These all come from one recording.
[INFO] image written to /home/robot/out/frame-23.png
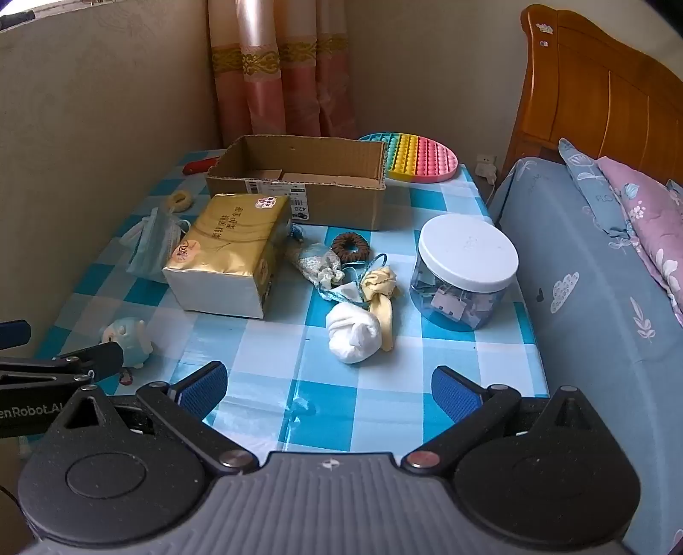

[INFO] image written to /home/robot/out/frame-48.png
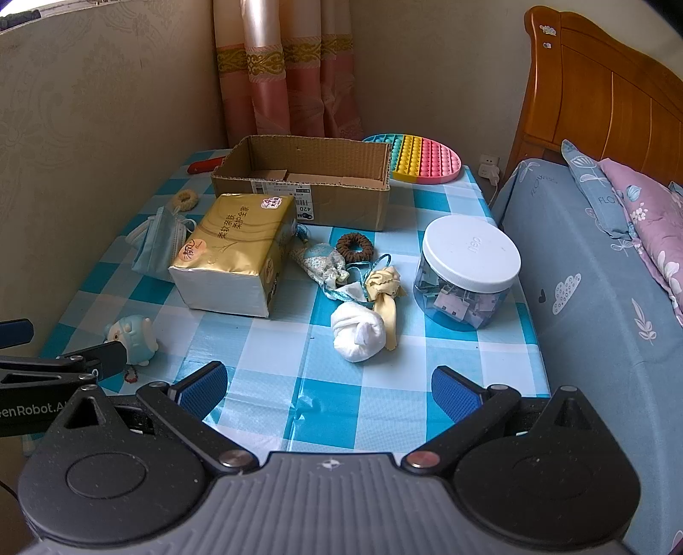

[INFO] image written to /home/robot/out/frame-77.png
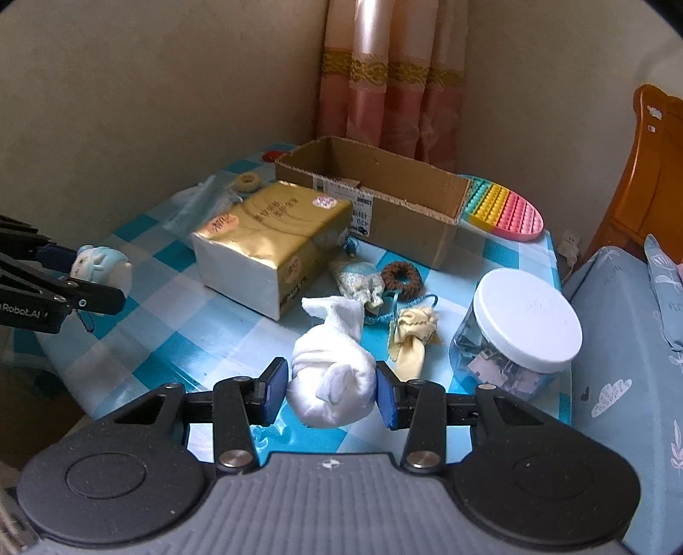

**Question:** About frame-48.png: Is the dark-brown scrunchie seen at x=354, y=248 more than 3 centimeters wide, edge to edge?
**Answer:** Yes

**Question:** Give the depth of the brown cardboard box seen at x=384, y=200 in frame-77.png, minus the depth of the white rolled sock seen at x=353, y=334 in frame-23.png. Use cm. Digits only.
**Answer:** 6.8

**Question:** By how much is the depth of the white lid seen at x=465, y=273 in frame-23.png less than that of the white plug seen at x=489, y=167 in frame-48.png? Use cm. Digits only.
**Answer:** 89.7

